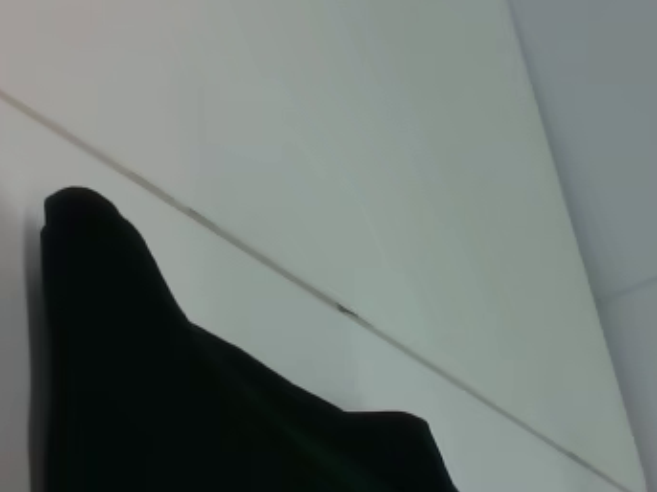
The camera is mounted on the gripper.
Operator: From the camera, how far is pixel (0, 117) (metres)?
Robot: 0.362 metres
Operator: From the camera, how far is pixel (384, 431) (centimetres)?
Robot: 47.0 centimetres
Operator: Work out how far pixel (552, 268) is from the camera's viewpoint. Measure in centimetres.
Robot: 88.9 centimetres
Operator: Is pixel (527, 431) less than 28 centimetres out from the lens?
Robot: no
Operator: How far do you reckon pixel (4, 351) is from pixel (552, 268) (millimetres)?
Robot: 625 millimetres
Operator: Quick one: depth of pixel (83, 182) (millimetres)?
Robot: 386 millimetres
